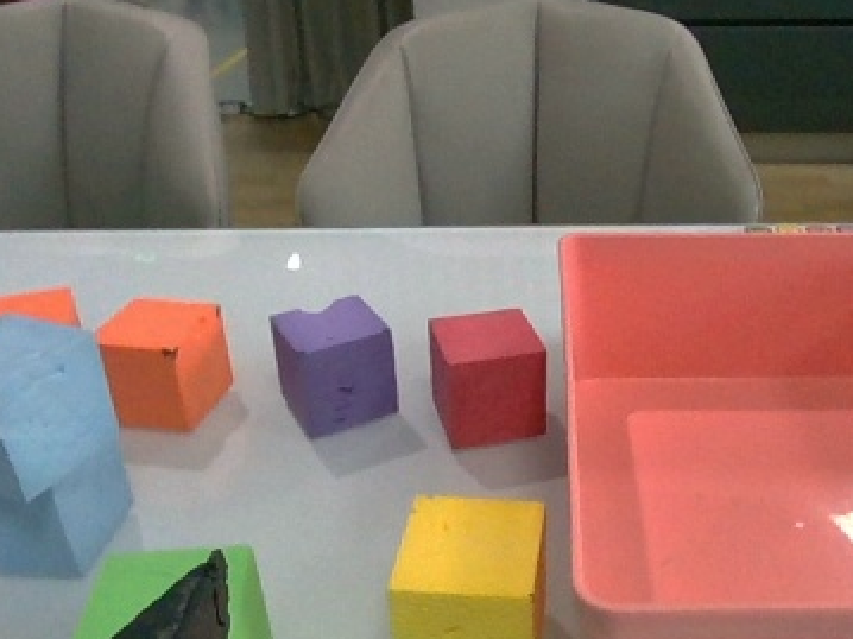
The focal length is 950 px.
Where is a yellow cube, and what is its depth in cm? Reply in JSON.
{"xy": [469, 571], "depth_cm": 39.0}
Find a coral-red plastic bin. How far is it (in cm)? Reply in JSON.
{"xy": [828, 433], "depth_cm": 57.9}
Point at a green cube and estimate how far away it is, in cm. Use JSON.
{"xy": [131, 578], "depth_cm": 38.3}
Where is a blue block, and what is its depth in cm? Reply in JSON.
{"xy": [10, 400], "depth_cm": 41.9}
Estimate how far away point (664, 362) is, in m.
0.631
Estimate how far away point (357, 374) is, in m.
0.577
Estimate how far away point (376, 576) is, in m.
0.482
